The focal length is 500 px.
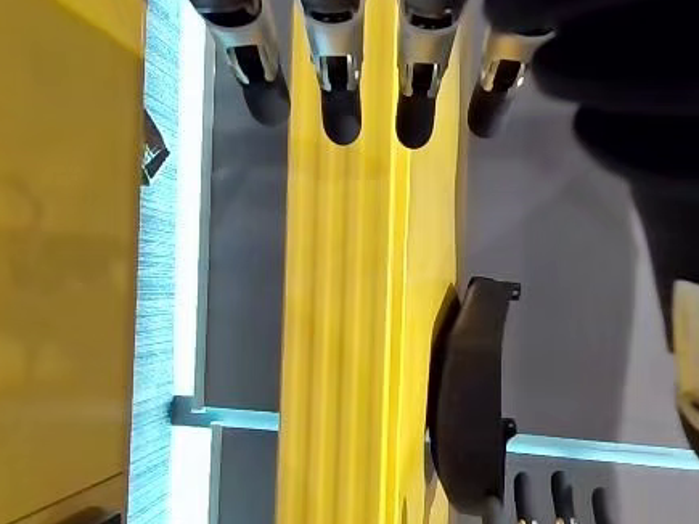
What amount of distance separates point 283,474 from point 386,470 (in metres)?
0.043

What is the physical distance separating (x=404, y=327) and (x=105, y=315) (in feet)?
1.845

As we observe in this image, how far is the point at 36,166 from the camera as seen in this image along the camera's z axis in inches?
21.48

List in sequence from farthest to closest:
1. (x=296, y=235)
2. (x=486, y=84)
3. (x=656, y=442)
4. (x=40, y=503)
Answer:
(x=656, y=442) > (x=40, y=503) > (x=296, y=235) > (x=486, y=84)

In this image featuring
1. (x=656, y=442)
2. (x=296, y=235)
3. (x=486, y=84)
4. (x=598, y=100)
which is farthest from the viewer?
(x=656, y=442)

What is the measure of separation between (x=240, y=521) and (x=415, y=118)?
0.956 m

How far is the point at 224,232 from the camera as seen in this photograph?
90.8 cm

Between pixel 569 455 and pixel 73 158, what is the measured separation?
80.3cm

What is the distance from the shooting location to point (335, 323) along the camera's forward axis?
190mm

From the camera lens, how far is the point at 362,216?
18.8 centimetres

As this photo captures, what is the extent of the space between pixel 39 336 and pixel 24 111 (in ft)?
0.758

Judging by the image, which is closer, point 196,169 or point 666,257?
point 666,257

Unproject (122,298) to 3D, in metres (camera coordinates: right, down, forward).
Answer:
(-0.298, 0.049, 0.681)

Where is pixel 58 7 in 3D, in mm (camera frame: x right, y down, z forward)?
(-308, -270, 568)

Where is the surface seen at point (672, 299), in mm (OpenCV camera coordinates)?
(55, 6, 82)

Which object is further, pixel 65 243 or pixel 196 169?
pixel 196 169

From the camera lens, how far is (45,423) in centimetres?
56.1

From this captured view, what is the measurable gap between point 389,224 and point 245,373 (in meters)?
0.768

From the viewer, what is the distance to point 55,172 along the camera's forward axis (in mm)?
570

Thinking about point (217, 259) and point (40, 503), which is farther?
point (217, 259)

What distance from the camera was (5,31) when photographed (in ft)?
1.658

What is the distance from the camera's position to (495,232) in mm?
809

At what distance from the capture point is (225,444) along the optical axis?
0.920 metres
